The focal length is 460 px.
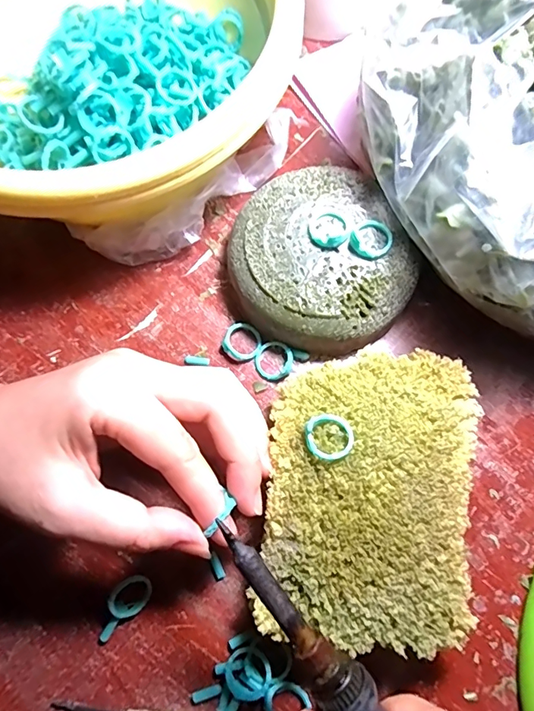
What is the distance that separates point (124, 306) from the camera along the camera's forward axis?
276mm

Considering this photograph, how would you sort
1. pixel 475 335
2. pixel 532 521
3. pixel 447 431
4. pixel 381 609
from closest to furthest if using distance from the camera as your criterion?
pixel 381 609 < pixel 447 431 < pixel 532 521 < pixel 475 335

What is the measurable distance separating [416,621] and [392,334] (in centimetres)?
14.6

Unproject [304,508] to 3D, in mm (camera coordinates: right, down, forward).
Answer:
(17, 68, 203)

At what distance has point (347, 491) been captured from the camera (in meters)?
0.205

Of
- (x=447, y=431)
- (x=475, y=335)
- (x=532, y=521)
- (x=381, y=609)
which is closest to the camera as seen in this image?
(x=381, y=609)

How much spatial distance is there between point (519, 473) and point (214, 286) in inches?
7.91

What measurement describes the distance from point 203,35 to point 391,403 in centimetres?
25.4

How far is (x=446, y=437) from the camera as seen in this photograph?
0.214m

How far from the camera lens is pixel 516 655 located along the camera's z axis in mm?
220

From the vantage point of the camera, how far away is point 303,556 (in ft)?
0.654

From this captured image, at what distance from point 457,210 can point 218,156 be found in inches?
4.38

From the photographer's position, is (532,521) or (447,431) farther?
(532,521)

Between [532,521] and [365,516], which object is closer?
[365,516]

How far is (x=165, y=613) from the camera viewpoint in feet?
0.753

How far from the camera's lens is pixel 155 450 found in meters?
0.183

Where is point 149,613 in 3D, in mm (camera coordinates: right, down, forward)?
(-59, 129, 229)

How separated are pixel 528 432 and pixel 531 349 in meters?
0.048

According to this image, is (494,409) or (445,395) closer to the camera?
(445,395)

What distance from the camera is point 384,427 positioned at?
0.216m

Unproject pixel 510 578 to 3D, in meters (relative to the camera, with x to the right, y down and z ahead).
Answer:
(0.123, 0.113, 0.231)

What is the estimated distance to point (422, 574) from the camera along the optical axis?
196mm

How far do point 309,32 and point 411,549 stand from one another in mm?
340
